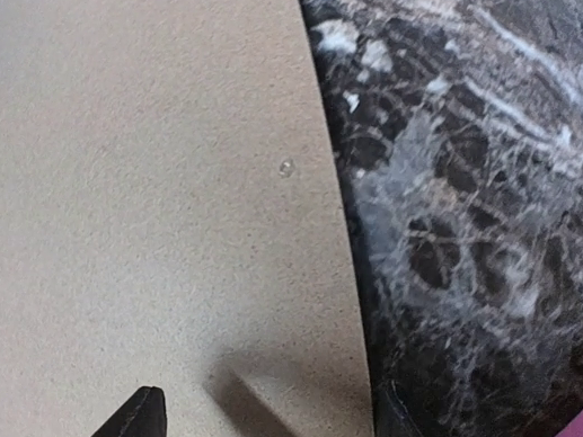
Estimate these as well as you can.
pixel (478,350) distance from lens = 9 cm.
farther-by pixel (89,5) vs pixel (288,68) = 3 cm.
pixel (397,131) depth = 10 cm.
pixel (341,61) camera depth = 11 cm.
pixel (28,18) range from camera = 16 cm.
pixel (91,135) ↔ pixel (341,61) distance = 10 cm.
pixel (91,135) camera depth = 13 cm.
